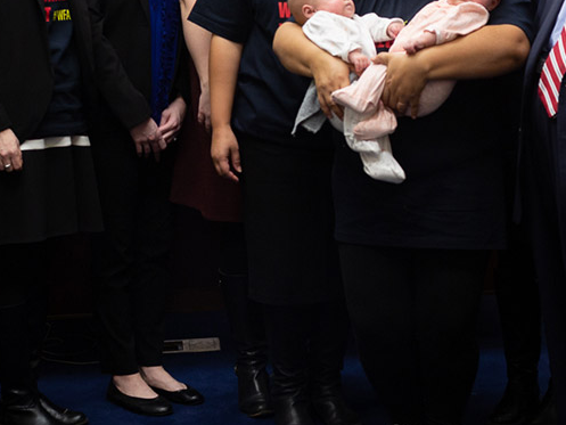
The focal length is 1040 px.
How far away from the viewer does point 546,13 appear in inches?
89.2

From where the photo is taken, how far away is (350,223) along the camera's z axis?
241 cm

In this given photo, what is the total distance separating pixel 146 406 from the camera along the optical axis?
9.75 feet

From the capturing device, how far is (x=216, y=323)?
383 cm

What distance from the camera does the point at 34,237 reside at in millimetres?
2618

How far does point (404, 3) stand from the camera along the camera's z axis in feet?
7.62

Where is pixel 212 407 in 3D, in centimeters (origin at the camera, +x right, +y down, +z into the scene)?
(-21, 56, 304)

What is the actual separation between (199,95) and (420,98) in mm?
991

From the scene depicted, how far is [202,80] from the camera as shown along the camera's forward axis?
2.85m

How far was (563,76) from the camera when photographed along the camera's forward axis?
84.3 inches

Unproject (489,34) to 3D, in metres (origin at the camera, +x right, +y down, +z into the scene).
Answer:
(0.43, -0.37, 2.19)

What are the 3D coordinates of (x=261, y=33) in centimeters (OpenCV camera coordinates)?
(-6, -46, 262)

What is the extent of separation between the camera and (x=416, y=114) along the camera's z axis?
7.33ft

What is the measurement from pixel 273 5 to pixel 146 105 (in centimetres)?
49
